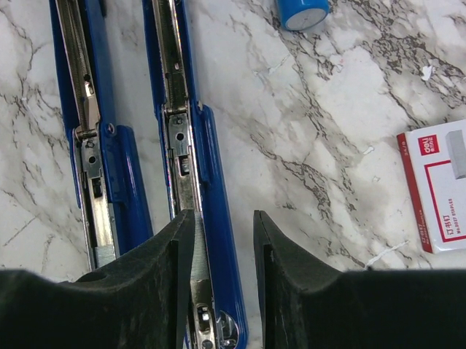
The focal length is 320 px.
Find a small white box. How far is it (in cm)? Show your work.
Pixel: (442, 148)
Edges: (437, 125), (465, 247)
Apparent size = sqrt((465 - 437)**2 + (247 - 125)**2) = 125 px
Physical size ~ 6.7 cm
Distance = focal length * physical size / apparent size = 320 * 6.7 / 125 = 17.2 cm
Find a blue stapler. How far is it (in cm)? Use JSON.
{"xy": [102, 147], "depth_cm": 16.9}
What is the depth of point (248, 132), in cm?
19.1
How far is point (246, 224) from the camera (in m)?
0.189
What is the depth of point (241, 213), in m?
0.189
